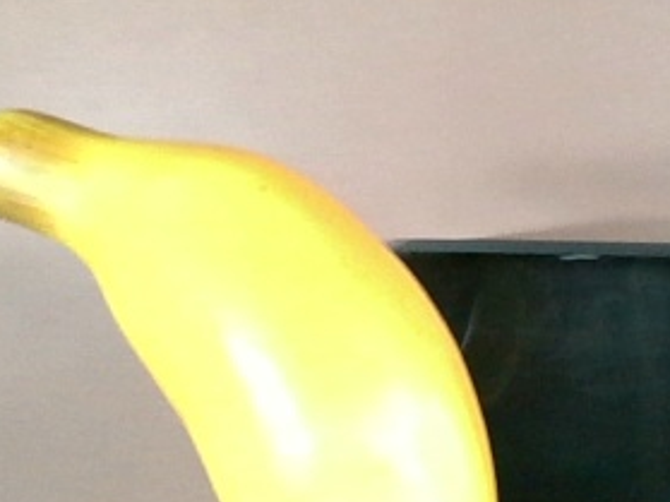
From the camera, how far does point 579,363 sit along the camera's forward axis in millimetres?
374

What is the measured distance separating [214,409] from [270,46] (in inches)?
11.27

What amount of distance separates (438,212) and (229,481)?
26.8 cm

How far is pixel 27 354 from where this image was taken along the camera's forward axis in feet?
1.403

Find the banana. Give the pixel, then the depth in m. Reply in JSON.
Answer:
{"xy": [306, 457], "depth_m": 0.117}

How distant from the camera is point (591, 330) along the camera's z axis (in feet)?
1.220

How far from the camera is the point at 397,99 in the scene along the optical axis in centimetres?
38.0

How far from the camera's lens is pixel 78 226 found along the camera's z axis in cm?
13.9

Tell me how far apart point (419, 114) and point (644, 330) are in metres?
0.127

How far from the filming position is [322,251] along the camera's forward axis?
4.96 inches

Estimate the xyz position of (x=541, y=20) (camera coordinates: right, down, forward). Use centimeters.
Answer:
(8.2, -9.1, 36.4)

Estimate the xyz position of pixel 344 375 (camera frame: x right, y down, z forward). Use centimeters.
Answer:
(0.1, 1.6, 11.8)

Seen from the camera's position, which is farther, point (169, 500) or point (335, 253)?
point (169, 500)

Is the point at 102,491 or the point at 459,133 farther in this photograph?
the point at 102,491

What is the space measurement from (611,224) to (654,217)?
0.017 m

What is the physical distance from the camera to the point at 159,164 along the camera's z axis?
135 mm

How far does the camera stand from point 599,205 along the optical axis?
366 millimetres

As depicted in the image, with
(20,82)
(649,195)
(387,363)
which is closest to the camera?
(387,363)
